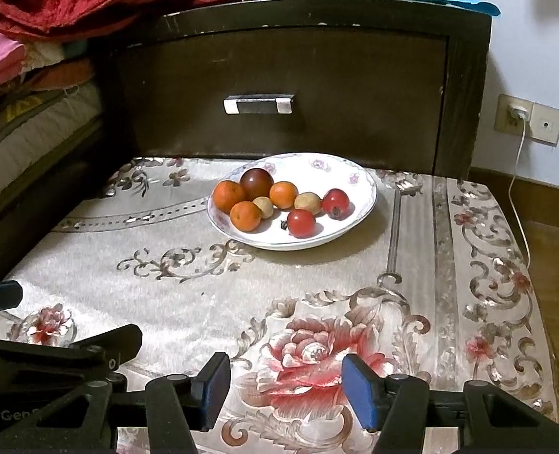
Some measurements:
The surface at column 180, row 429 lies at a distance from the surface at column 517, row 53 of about 85.3 cm.
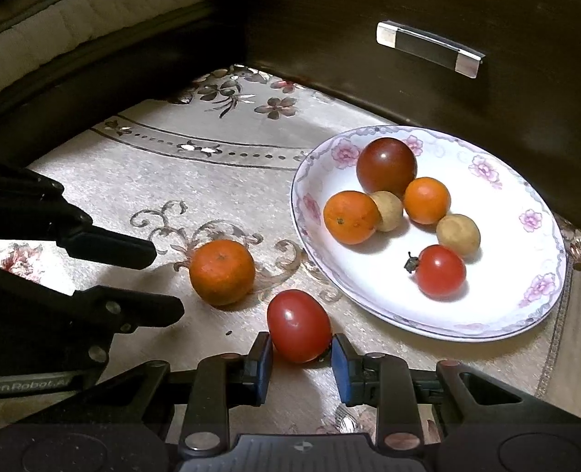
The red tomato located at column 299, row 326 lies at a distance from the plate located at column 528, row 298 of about 13.1 cm.
